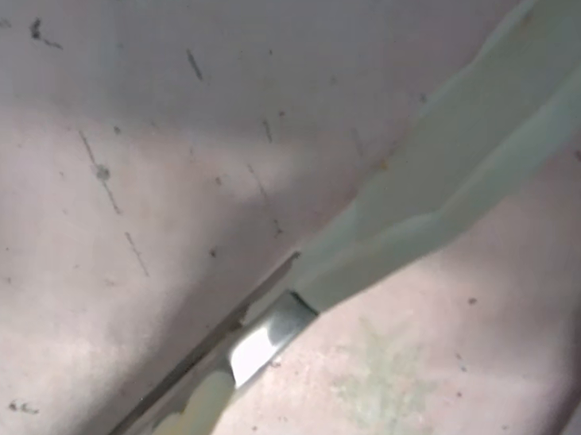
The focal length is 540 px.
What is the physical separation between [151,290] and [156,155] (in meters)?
0.028

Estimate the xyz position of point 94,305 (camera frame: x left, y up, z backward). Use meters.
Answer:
(0.043, -0.018, -0.112)

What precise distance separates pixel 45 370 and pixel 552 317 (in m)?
0.110

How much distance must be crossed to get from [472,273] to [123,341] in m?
0.074

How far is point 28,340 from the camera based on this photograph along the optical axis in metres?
0.115

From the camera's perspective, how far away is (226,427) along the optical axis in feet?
0.405

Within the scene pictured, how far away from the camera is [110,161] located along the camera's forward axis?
0.102 m

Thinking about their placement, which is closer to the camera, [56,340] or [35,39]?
[35,39]

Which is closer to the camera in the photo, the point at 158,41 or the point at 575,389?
the point at 158,41

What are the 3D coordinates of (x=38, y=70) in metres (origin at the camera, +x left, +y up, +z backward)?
(0.047, 0.025, -0.096)

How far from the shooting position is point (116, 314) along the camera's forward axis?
0.113 metres

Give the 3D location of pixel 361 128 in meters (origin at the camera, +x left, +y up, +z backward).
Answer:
(-0.012, 0.015, -0.101)

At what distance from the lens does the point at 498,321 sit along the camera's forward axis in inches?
4.52

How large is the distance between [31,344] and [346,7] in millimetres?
93

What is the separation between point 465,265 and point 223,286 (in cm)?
4.8

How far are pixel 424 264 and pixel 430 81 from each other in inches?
1.31

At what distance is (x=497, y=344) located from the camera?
0.117 meters

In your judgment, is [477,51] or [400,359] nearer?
[477,51]

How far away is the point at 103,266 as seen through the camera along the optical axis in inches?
4.30

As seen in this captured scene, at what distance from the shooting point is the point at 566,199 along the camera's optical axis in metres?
0.106

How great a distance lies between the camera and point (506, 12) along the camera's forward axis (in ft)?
0.313
